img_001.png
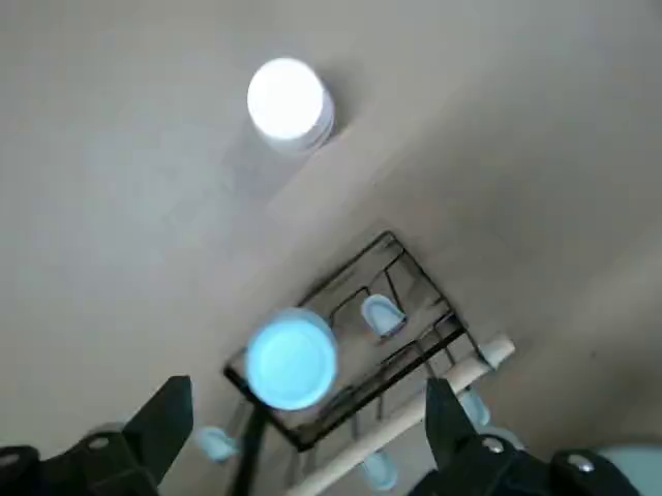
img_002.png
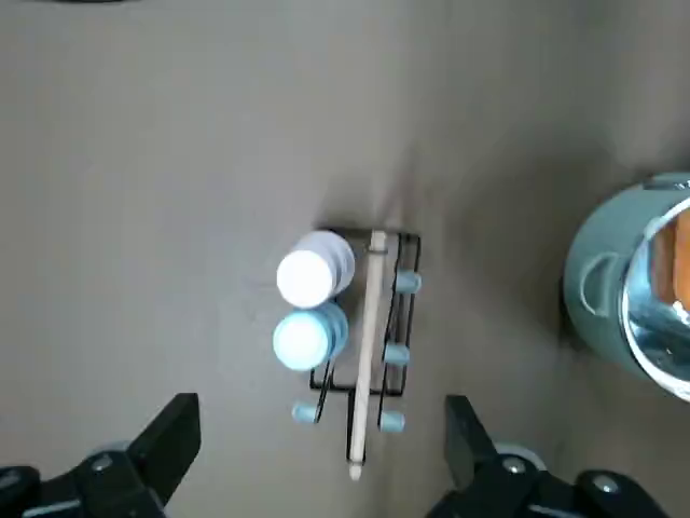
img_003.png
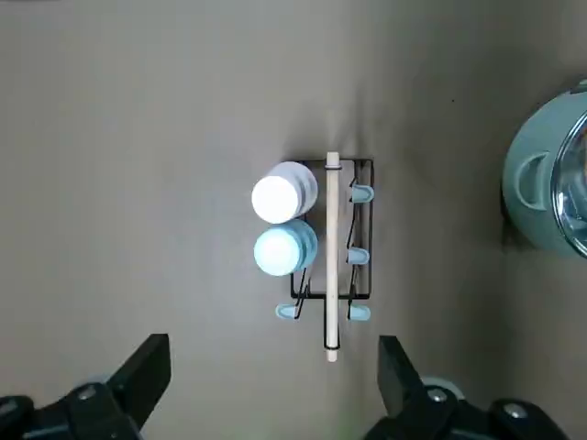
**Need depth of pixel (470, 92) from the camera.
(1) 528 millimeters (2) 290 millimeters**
1

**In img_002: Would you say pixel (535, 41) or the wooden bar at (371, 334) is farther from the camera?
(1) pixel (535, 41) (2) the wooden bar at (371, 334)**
1

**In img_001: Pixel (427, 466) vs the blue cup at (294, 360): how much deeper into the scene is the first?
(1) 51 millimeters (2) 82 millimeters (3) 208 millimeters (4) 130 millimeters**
3

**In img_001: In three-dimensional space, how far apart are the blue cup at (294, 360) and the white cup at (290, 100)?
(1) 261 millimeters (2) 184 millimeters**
2

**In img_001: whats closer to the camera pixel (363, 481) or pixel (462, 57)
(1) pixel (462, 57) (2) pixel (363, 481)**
1

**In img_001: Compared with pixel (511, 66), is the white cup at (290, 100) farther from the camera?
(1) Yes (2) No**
2

